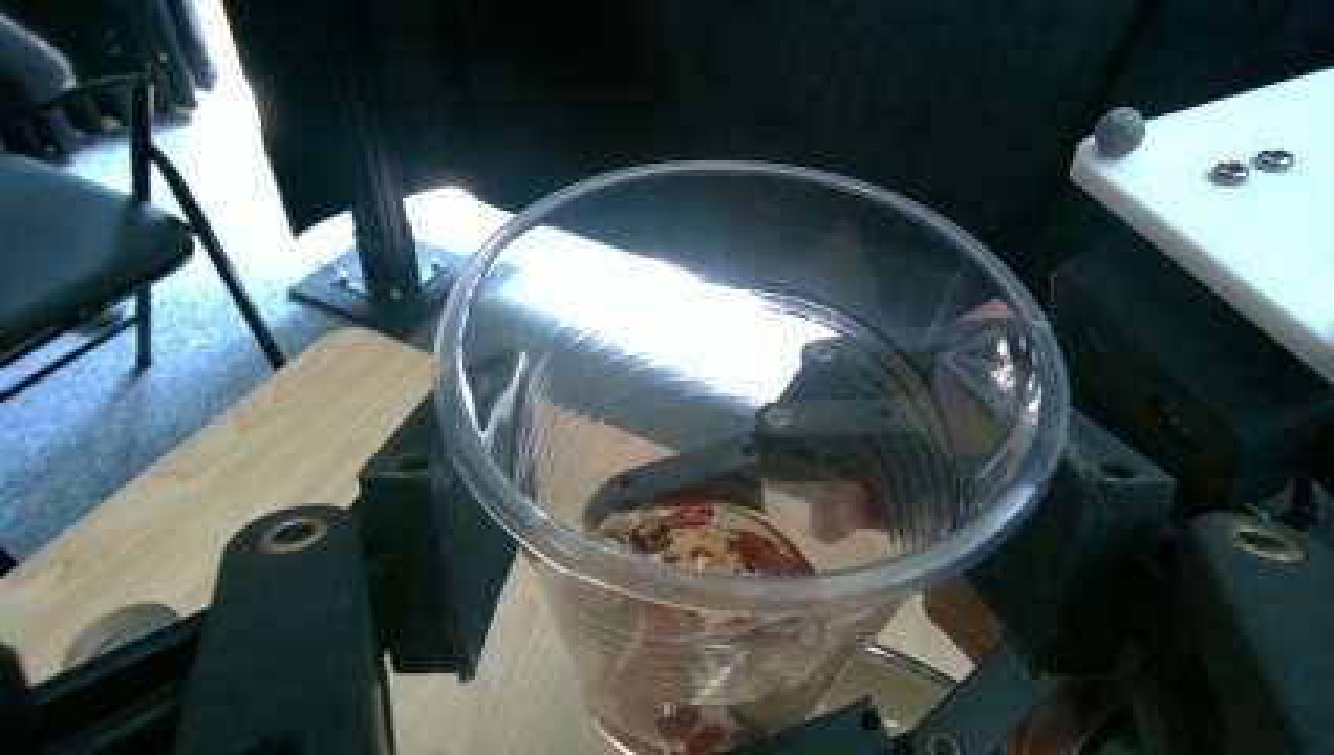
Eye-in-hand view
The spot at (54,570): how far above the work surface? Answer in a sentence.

It's 0.0 cm up.

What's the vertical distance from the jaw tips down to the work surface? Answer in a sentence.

The drop is 27.0 cm.

